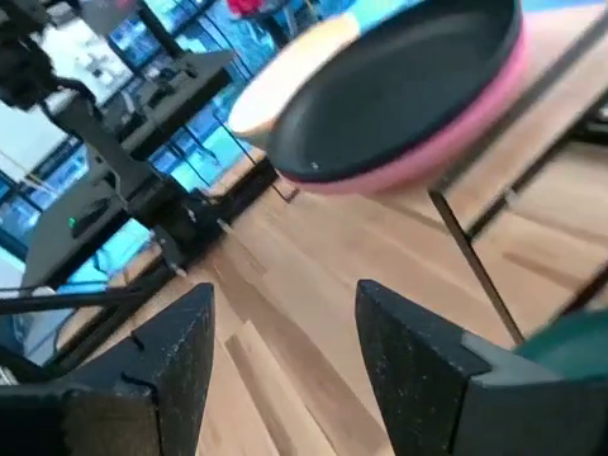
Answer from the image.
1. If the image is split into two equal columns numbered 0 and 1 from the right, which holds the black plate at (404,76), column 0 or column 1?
column 0
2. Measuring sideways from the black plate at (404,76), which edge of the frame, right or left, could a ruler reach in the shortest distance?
right
